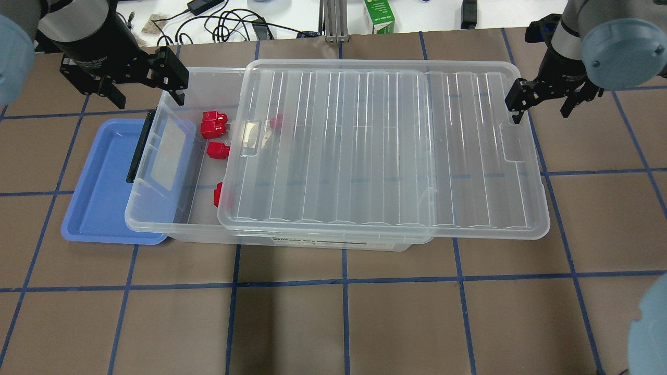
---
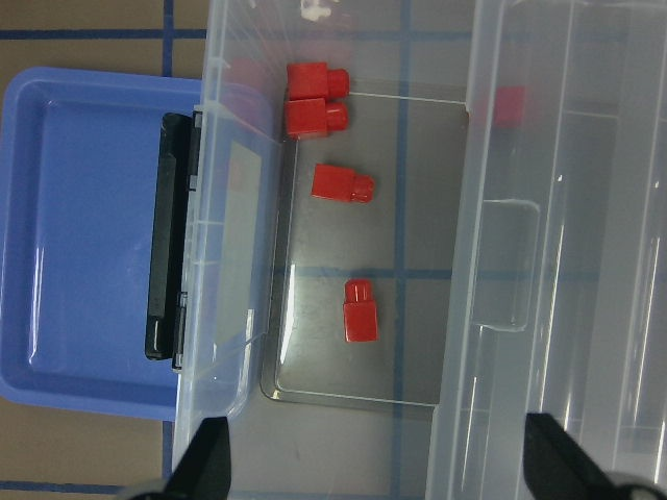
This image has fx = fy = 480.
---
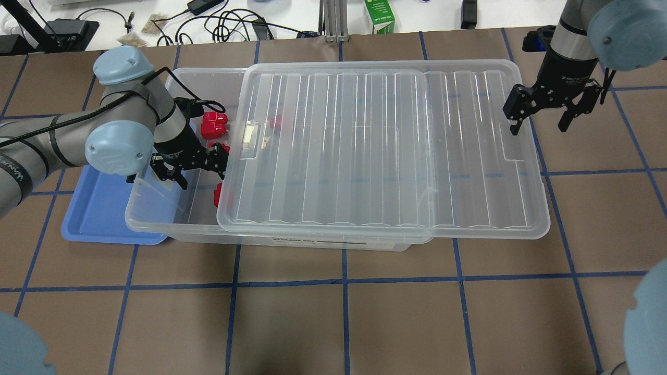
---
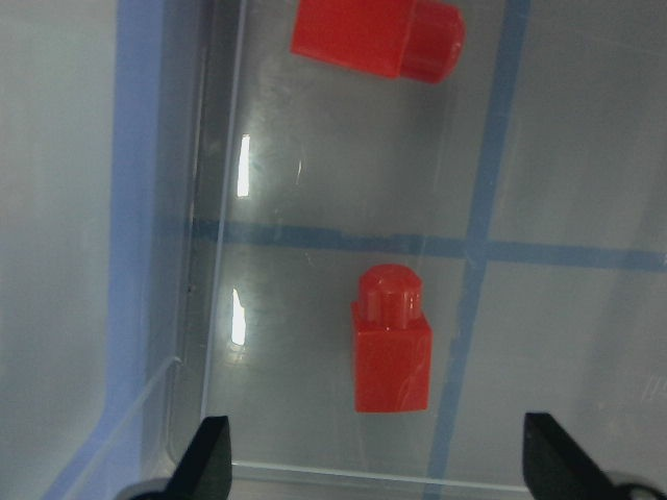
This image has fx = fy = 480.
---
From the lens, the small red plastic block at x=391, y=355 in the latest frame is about 19 centimeters away.
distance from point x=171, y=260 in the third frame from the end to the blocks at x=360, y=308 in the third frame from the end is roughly 18 centimeters
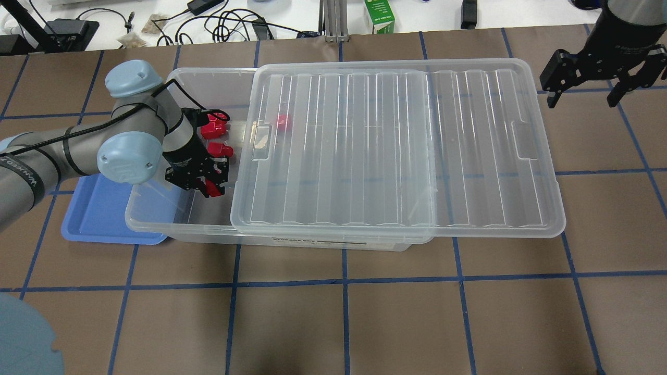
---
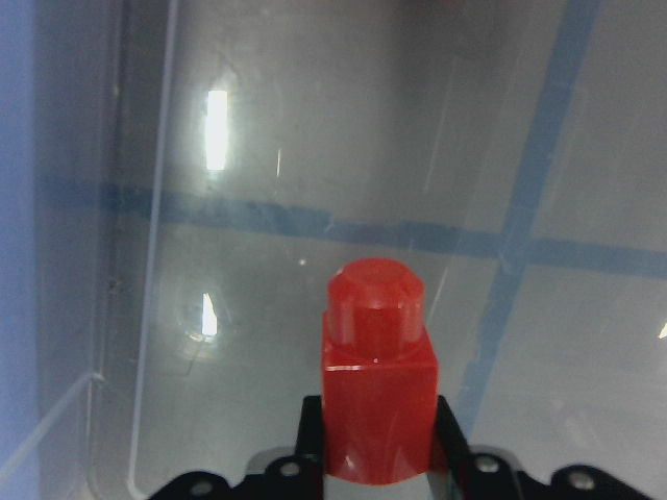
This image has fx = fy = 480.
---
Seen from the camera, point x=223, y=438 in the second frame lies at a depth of 14 centimeters.
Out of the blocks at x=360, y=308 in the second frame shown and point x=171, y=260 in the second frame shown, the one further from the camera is the blocks at x=360, y=308 in the second frame shown.
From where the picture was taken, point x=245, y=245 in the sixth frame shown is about 16 centimeters away.
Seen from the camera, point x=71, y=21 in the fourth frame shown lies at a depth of 11 centimeters.
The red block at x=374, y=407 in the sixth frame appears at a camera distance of 13 centimeters.
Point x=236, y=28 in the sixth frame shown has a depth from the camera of 13 centimeters.
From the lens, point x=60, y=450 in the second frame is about 51 centimeters away.
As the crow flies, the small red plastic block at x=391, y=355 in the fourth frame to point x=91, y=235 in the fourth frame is 12 centimeters.
